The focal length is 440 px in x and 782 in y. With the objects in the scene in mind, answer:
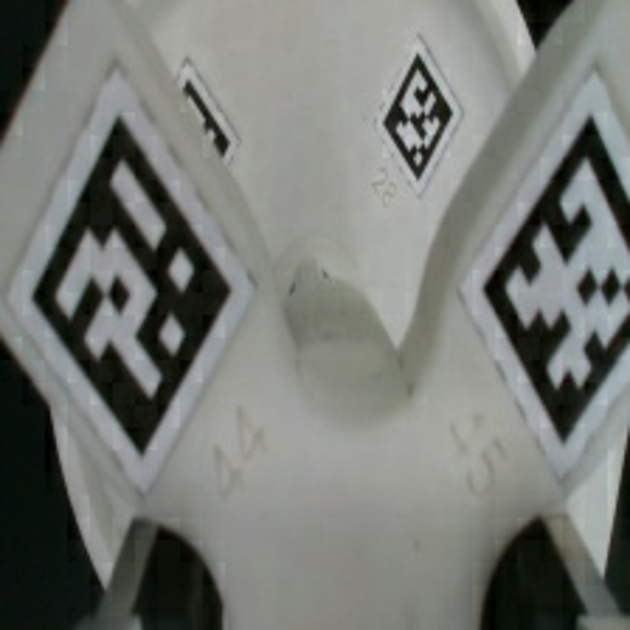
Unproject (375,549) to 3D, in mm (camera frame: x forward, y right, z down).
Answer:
(64, 8, 19)

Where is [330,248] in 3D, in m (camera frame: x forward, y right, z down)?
(0.174, 0.004, -0.014)

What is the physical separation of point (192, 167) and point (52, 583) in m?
0.188

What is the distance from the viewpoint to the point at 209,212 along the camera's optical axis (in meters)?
0.054

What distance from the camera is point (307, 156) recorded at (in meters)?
0.177

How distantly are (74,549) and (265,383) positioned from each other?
173 mm

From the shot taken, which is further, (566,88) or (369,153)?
(369,153)

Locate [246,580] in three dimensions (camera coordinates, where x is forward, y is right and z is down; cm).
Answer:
(6.4, -1.1, 2.2)

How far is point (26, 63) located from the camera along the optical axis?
16.9 centimetres

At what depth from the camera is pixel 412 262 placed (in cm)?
18.4

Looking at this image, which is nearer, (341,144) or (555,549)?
(555,549)

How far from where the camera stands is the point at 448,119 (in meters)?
0.178

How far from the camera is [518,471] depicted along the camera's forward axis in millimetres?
61

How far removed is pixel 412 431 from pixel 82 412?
43mm

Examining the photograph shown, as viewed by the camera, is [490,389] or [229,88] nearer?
[490,389]

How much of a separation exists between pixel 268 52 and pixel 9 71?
0.098 meters

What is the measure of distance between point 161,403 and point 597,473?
180mm

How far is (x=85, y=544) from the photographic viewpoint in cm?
17.6

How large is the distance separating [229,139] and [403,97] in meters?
0.069

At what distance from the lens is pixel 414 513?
63 millimetres

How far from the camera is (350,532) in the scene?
6.3cm
